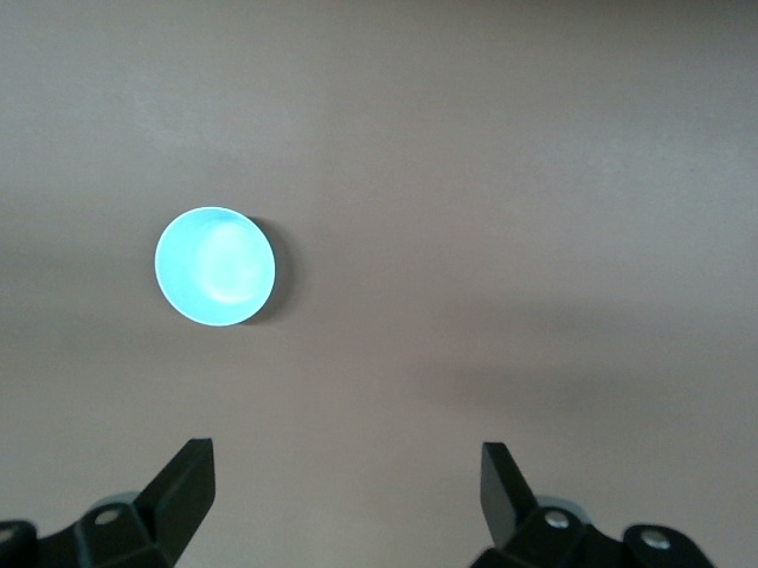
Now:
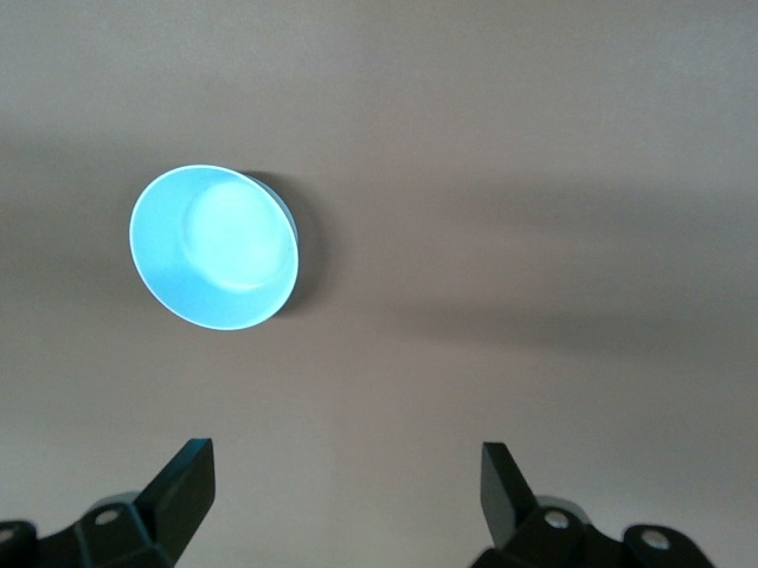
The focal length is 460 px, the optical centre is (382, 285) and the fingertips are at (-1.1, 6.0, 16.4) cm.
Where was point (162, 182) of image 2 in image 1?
[184, 218]
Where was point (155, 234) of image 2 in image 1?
[174, 255]
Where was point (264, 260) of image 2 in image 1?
[249, 279]
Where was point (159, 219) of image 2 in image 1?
[178, 244]
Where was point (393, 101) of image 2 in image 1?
[345, 175]
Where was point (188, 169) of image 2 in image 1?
[204, 210]
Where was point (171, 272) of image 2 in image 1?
[180, 283]
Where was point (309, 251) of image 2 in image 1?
[282, 274]
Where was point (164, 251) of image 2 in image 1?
[178, 268]
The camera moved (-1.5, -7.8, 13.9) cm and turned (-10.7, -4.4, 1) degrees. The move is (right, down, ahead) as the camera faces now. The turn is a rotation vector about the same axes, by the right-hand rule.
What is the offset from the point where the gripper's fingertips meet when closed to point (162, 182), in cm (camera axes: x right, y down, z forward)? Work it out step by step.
Match in image 1: (184, 218)
Lens distortion: small
Without the rotation = (184, 218) rotated by (10.7, 4.4, -1) degrees = (215, 133)
Disparity in x = 215 - 162 = 53 px
Pixels from centre = 215 - 382 = -167 px
Depth = (focal length * move right - pixels from centre * move ahead) / disparity = (460 * (-1.5) - (-167) * 13.9) / 53 = (-690 - (-2321.3)) / 53 = 1631.3 / 53 = 30.8 cm
Right of the camera = (x - centre x) * depth / focal length = (162 - 382) * 30.8 / 460 = -14.7 cm
Down from the camera = (y - centre y) * depth / focal length = (182 - 285) * 30.8 / 460 = -6.9 cm
Offset = (right, down, depth) - fingertips = (-14.7, -6.9, 30.8) - (-1.1, 6.0, 16.4) = (-13.6, -12.9, 14.4) cm
Would the fingertips close on that exact spot? no
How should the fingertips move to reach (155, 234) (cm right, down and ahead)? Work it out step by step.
Match in image 1: (174, 255)
Lens distortion: small
Without the rotation = (174, 255) rotated by (10.7, 4.4, -1) degrees = (209, 172)
Disparity in y = 172 - 234 = -62 px
Pixels from centre = 172 - 285 = -113 px
Depth = (focal length * move down - pixels from centre * move ahead) / disparity = (460 * (-7.8) - (-113) * 13.9) / (-62) = (-3588 - (-1570.7)) / (-62) = -2017.3 / (-62) = 32.5 cm
Right of the camera = (x - centre x) * depth / focal length = (155 - 382) * 32.5 / 460 = -16.0 cm
Down from the camera = (y - centre y) * depth / focal length = (234 - 285) * 32.5 / 460 = -3.6 cm
Offset = (right, down, depth) - fingertips = (-16.0, -3.6, 32.5) - (-1.1, 6.0, 16.4) = (-14.9, -9.6, 16.1) cm
Would the fingertips close on that exact spot? no
